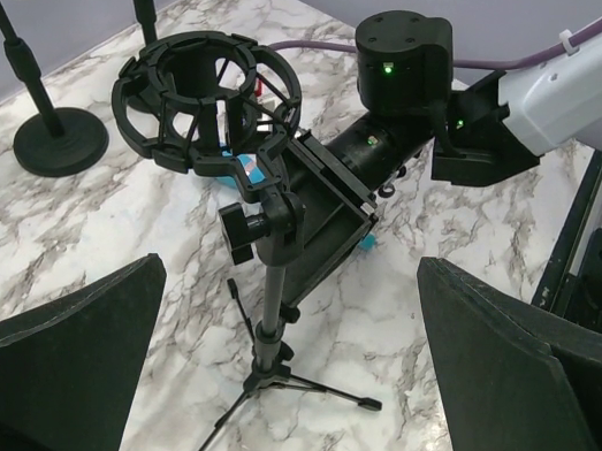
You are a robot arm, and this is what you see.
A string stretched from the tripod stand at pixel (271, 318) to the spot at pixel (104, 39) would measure 60.9 cm.
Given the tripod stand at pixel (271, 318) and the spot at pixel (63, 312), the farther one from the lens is the tripod stand at pixel (271, 318).
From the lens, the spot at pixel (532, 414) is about 7.5 cm away.
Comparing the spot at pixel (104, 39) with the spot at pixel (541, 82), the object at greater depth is the spot at pixel (104, 39).
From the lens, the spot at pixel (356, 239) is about 32.4 cm away.
